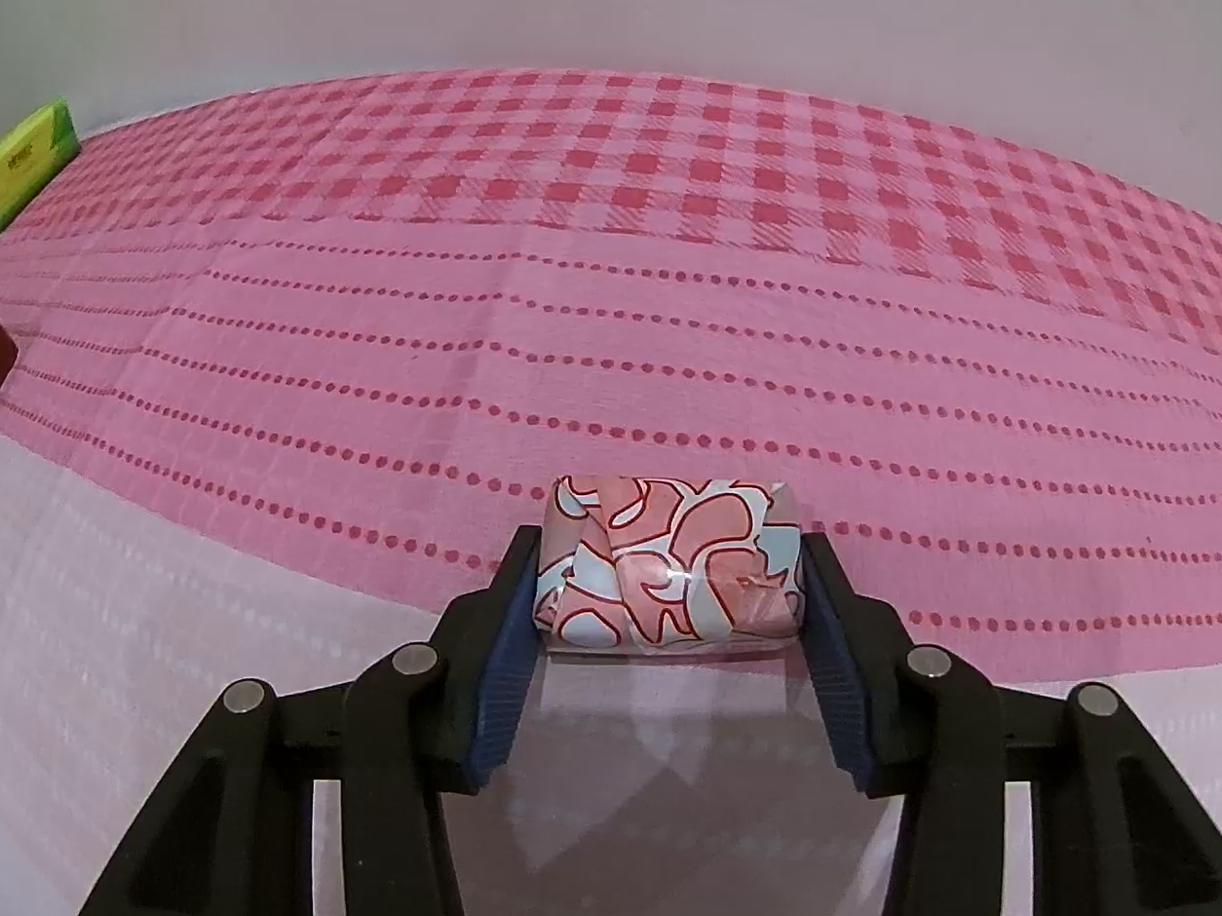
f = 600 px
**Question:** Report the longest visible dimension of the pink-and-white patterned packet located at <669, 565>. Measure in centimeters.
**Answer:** About 4.7 centimeters

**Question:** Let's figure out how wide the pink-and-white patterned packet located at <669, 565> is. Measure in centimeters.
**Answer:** About 3.3 centimeters

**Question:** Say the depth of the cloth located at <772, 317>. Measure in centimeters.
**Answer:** About 17.4 centimeters

